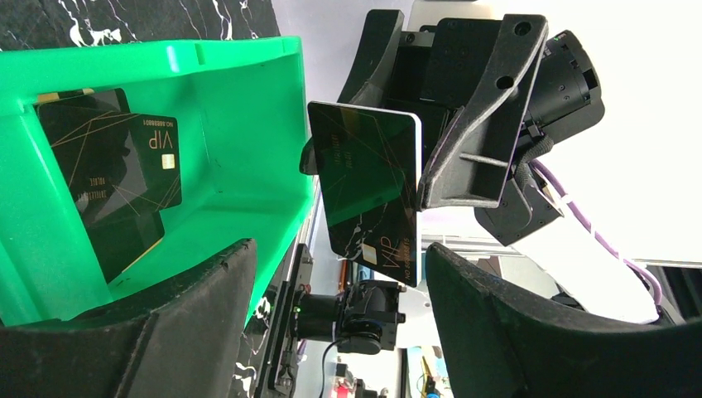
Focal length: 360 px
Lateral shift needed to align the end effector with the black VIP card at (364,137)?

1.1 cm to the right

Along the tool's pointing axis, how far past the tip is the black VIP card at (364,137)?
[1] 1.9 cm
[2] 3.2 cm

2

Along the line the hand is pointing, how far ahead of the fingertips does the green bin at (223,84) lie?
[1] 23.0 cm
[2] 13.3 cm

2

